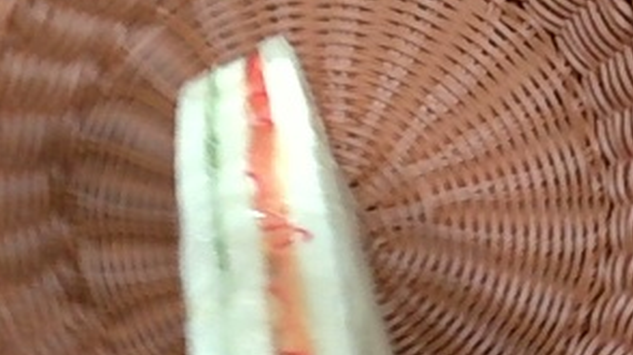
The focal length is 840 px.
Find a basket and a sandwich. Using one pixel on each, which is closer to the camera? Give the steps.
Basket: pixel (563, 158), depth ≈ 32.1 cm
Sandwich: pixel (276, 265), depth ≈ 25.1 cm
Compare the depths: 25.1 < 32.1
Answer: sandwich
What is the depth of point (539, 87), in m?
0.316
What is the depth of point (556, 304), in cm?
33.1
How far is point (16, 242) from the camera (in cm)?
33.2
